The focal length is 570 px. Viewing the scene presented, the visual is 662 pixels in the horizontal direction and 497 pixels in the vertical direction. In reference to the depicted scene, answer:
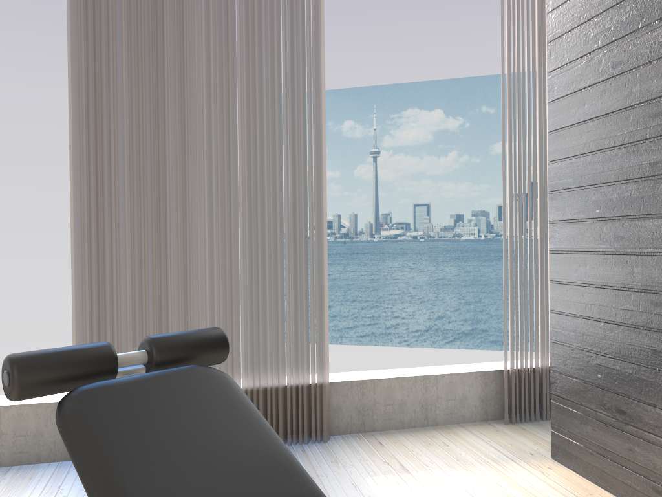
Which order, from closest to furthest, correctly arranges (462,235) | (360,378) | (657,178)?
1. (657,178)
2. (360,378)
3. (462,235)

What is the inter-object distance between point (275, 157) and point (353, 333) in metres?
30.7

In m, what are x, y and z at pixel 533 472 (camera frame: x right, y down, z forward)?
(0.82, 0.90, 2.31)

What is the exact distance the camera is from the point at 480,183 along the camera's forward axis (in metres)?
30.8

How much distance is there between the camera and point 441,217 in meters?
31.4

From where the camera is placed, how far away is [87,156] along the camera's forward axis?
244 centimetres

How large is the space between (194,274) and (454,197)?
29.6 meters

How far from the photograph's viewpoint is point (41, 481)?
2282mm

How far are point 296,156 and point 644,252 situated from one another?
4.85ft

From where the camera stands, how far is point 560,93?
235 centimetres

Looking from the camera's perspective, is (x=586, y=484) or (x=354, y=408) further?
(x=354, y=408)

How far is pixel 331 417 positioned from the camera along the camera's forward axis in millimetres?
2780

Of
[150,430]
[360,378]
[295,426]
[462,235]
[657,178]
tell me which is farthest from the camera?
[462,235]

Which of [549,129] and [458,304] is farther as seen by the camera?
[458,304]

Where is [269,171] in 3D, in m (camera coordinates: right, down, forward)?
(-0.28, -0.35, 2.62)

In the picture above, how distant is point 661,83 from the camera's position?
185 centimetres

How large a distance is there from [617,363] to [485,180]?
1173 inches

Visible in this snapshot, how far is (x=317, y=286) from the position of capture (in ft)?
8.78

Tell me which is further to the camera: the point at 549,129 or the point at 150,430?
the point at 549,129

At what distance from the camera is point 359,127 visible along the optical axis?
107 feet

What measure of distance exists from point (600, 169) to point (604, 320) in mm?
561

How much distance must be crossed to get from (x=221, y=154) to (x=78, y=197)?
0.63 m

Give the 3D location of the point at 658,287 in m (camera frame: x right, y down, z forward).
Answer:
(1.07, 0.13, 1.88)
